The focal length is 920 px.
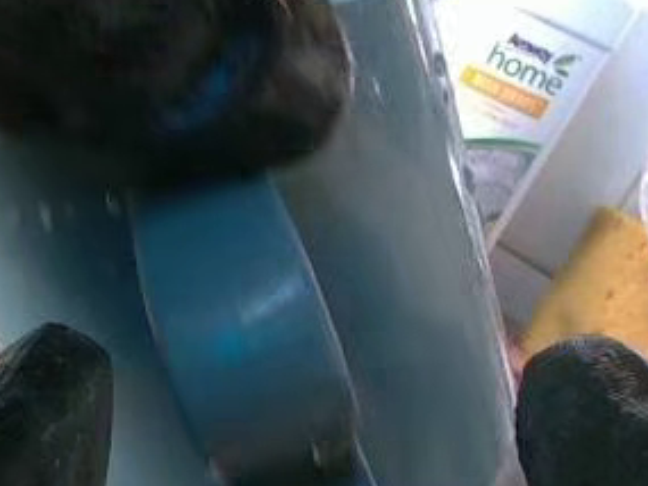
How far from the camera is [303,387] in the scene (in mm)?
83

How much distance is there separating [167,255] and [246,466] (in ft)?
0.072

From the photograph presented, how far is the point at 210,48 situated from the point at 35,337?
0.037 metres

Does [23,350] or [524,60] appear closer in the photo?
[23,350]

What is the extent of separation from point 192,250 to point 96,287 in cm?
2.3

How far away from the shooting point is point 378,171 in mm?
112

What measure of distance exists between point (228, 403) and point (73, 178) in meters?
0.030

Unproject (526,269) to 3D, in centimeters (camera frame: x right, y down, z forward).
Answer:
(12.1, 1.6, 56.4)

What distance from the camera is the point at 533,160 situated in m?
0.478

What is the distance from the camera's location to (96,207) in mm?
96

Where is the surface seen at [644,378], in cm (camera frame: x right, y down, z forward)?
(3.1, 1.3, 8.9)

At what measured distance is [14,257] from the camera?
0.105 m

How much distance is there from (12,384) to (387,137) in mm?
55

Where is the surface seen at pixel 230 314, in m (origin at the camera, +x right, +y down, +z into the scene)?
(-0.008, 0.006, 0.082)

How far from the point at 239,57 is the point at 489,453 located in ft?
0.245

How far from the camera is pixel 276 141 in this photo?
90mm

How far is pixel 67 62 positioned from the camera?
7.1 centimetres

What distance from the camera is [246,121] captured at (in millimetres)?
85

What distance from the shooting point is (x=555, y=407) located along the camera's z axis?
0.320ft
